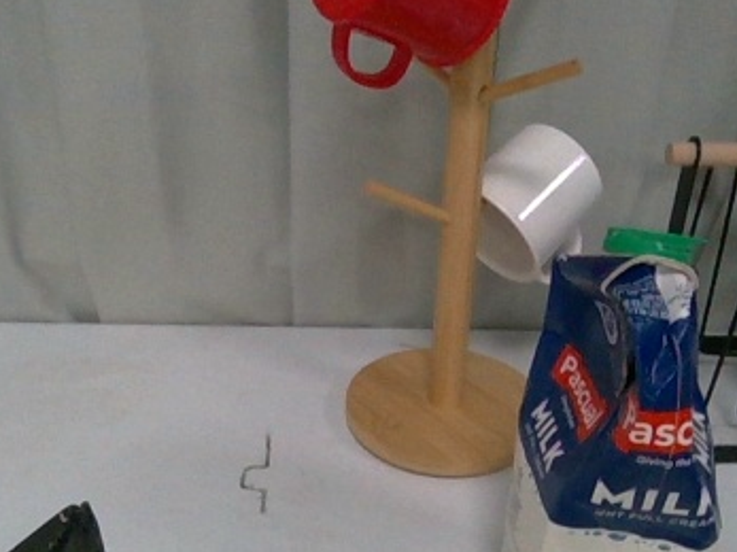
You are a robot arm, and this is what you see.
i need the depth for pixel <580, 11>
Reply in plain English.
0.493 meters or so.
At what distance from the camera does pixel <7, 468> appear? Reply in plain English.
0.482 meters.
Which is at less depth: pixel <315, 56> or pixel <141, 361>? Reply in plain English.
That's pixel <315, 56>.
Would you say pixel <196, 264> sits under 0.3 meters away from the camera?
no
